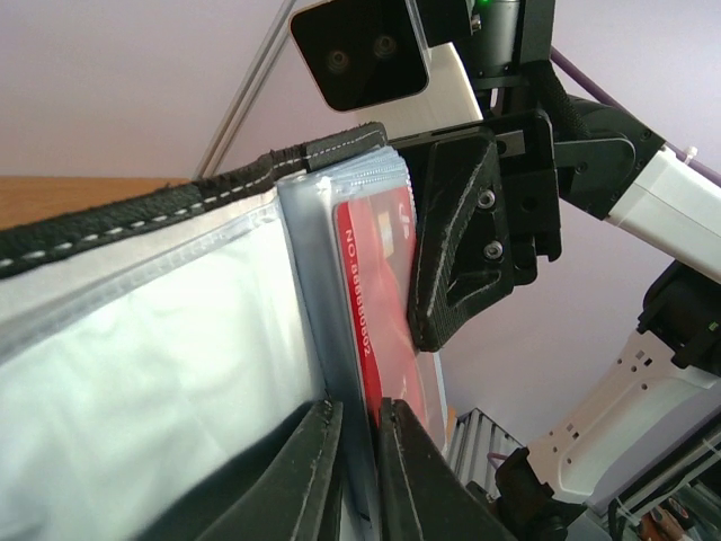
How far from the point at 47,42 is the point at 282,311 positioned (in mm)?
629

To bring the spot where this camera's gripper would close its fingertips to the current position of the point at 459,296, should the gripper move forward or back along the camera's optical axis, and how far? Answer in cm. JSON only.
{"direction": "forward", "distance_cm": 5.7}

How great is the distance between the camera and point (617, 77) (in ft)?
2.160

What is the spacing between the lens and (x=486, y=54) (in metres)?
0.217

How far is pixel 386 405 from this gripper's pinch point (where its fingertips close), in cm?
1.2

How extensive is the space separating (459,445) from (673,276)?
0.443 meters

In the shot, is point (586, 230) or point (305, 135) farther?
point (305, 135)

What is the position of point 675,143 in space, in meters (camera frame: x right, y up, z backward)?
(0.476, 0.184, -0.652)

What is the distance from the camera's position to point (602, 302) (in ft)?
2.400

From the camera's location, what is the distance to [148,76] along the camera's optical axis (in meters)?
0.668

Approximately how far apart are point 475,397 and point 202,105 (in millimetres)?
747

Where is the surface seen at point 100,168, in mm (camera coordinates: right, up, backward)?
(-418, 161, -714)

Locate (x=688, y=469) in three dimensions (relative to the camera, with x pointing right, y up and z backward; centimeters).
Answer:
(53.9, -32.8, -71.0)

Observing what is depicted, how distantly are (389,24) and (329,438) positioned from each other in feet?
0.447

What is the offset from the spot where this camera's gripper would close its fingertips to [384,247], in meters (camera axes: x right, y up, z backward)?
(0.006, 0.039, -0.012)

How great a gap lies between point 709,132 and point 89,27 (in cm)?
86.1

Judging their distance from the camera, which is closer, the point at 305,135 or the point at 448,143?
the point at 448,143

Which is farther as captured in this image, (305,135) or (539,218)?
(305,135)

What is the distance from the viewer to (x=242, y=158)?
90.7cm

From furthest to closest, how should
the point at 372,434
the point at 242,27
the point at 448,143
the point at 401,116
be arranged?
the point at 242,27 → the point at 401,116 → the point at 448,143 → the point at 372,434

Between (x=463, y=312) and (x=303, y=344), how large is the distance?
0.077m

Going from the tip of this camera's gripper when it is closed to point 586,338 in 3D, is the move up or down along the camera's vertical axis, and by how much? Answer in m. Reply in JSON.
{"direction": "down", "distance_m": 0.089}

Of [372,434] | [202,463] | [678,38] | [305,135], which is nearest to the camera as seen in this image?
[202,463]

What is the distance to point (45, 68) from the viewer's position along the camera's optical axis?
540 millimetres

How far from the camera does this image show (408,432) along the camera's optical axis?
0.245ft

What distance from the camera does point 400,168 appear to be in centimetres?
11.6

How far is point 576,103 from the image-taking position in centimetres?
25.3
